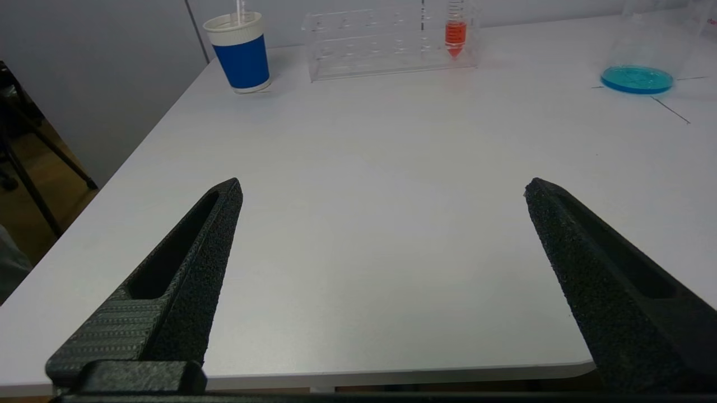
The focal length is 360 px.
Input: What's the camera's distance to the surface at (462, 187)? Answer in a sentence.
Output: The z-distance from the camera to the surface at (462, 187) is 12.6 in.
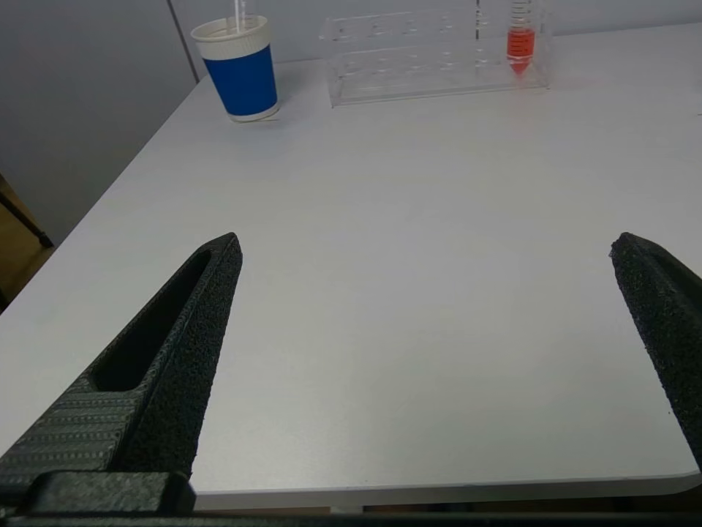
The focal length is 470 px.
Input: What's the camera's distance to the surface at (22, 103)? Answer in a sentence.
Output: The z-distance from the camera to the surface at (22, 103) is 31.1 in.
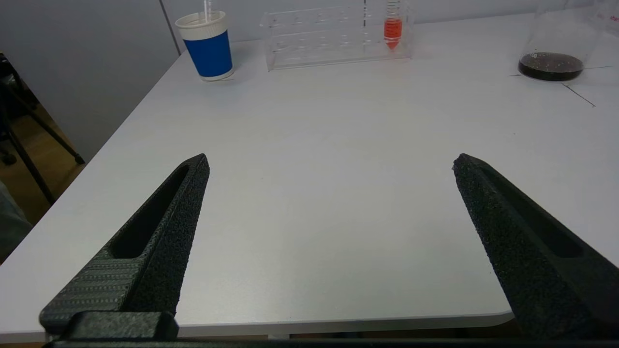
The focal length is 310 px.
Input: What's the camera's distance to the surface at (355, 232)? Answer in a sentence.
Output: The z-distance from the camera to the surface at (355, 232) is 10.2 in.
